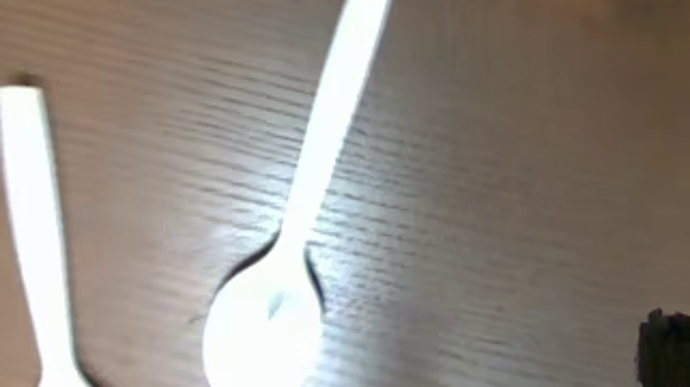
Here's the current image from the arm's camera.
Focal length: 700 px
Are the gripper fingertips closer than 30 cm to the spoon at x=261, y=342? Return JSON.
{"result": true}
